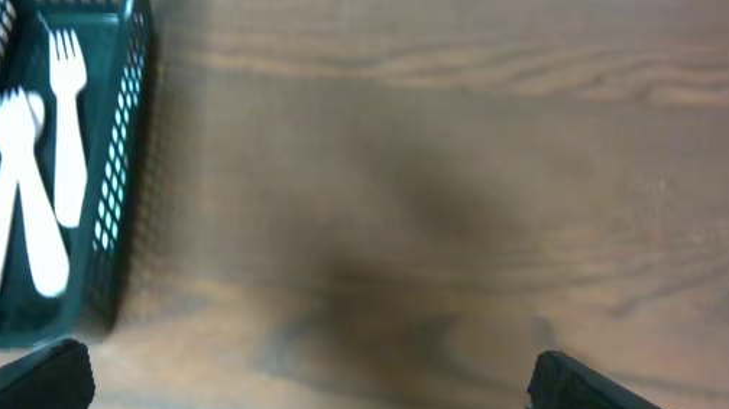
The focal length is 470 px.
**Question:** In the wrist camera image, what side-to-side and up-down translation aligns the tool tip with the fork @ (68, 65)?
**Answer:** 180mm left, then 25mm up

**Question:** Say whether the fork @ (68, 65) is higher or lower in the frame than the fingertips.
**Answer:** higher

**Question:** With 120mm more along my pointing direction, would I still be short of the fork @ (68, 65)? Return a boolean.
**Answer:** true

